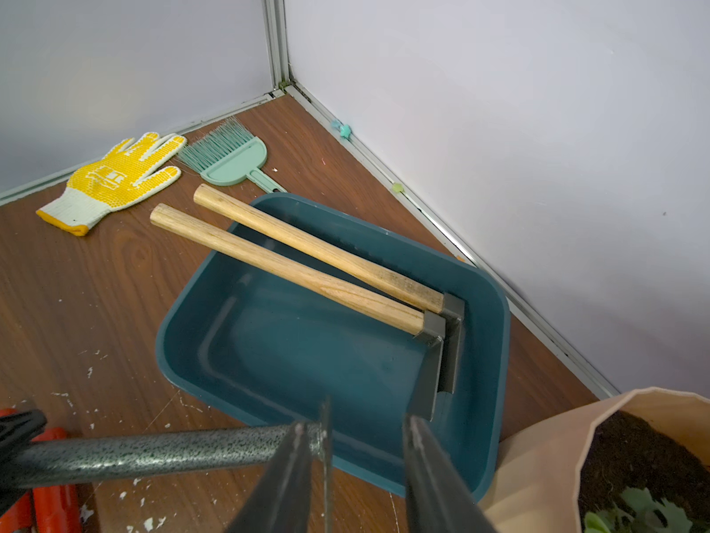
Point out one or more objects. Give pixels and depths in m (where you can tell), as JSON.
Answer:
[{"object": "thin blade", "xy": [325, 442]}, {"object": "dark teal tray", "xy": [278, 351], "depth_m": 0.374}]

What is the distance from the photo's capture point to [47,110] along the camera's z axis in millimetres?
435

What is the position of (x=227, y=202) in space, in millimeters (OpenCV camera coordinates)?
(-157, -72, 362)

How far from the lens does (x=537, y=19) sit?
0.28 m

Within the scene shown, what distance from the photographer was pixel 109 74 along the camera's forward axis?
1.501 ft

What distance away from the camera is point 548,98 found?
307 mm

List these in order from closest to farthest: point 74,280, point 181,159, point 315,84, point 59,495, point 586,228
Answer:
point 59,495
point 586,228
point 74,280
point 181,159
point 315,84

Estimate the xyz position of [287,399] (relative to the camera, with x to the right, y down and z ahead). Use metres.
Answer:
(-0.079, 0.147, 0.348)

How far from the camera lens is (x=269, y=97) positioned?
0.64 m

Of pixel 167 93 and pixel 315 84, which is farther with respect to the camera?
pixel 315 84

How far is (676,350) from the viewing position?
12.95 inches

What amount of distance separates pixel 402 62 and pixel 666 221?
34.3 cm

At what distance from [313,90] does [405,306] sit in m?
0.47

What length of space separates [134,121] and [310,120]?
318mm

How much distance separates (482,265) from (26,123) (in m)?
0.72

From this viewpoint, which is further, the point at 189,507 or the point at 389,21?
the point at 389,21

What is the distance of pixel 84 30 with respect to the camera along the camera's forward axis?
1.348 feet

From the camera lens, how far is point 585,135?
0.977 ft
